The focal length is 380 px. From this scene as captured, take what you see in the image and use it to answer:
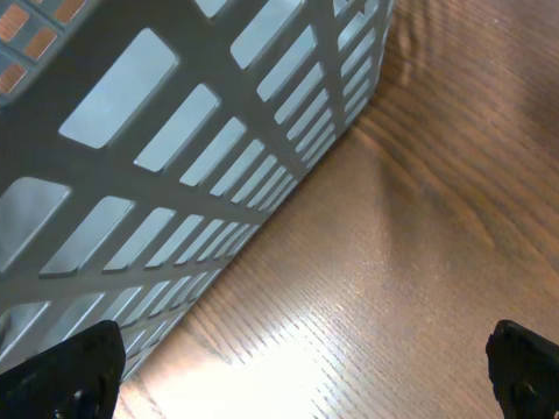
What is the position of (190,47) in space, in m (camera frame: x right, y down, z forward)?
(-0.018, -0.033, 0.079)

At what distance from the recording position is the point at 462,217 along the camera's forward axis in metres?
0.25

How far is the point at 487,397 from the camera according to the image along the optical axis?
0.750 ft

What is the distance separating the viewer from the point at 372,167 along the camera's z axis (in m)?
0.27

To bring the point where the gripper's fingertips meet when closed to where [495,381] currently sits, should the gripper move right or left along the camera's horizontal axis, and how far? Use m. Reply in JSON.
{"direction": "right", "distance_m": 0.047}

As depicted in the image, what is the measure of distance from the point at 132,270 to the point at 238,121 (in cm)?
6.3

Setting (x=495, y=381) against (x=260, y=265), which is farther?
(x=260, y=265)

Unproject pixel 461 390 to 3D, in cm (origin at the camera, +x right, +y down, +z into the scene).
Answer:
(11.6, 11.6, 23.3)

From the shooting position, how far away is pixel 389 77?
27.7cm

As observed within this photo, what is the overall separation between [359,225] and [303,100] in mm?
141

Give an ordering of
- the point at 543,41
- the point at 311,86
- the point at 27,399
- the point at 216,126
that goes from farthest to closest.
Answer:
the point at 543,41 → the point at 311,86 → the point at 216,126 → the point at 27,399

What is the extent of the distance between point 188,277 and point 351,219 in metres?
0.13

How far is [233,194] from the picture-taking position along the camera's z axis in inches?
6.13

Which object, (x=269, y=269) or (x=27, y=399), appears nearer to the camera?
(x=27, y=399)

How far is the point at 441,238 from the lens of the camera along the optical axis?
251 millimetres

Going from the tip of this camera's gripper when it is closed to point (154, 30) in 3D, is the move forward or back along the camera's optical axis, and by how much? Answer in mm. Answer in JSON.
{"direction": "back", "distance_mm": 25}

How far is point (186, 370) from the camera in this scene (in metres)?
0.28

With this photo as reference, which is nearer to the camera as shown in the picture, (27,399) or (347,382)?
(27,399)

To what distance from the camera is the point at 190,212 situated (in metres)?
0.14

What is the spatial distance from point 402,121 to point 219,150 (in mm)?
191

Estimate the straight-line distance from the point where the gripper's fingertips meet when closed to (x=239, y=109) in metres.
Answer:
0.07

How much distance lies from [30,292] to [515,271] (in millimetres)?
257

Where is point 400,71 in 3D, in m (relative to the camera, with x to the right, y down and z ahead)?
(0.090, -0.103, 0.276)

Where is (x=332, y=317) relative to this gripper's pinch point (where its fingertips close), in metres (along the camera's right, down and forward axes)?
(0.032, 0.041, 0.166)

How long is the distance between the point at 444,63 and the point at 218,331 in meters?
0.26

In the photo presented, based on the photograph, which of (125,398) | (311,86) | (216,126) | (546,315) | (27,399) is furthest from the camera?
(125,398)

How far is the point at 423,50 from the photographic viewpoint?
274 millimetres
